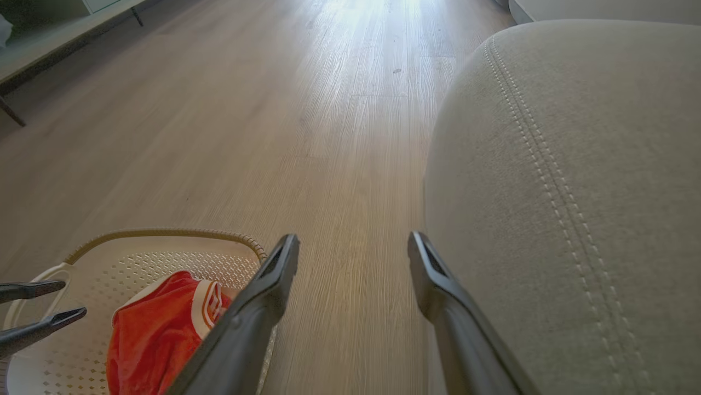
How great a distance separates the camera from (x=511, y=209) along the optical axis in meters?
0.178

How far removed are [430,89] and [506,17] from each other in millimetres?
774

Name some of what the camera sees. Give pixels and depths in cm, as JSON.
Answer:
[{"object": "basket", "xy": [164, 258], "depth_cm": 37.1}, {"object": "seat", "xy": [575, 164], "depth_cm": 15.5}]

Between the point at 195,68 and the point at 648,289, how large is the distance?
1336 millimetres

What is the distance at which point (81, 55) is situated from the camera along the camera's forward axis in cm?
129.3

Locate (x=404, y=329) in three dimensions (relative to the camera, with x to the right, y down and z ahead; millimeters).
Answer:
(84, 205, 421)

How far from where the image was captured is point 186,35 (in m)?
1.331

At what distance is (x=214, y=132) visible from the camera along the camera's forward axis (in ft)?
2.576

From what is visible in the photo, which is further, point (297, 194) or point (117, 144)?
point (117, 144)

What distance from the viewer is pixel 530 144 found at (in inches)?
7.25

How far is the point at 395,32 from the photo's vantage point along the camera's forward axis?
1.167 meters

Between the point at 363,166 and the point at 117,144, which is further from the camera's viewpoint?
the point at 117,144

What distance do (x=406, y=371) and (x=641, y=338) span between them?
347 millimetres

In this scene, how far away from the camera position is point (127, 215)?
1.986ft

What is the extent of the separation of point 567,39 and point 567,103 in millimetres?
105

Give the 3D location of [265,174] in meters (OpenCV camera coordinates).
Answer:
(-0.205, -0.056, 0.655)

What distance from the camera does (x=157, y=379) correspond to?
330 millimetres

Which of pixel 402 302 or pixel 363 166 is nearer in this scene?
pixel 402 302
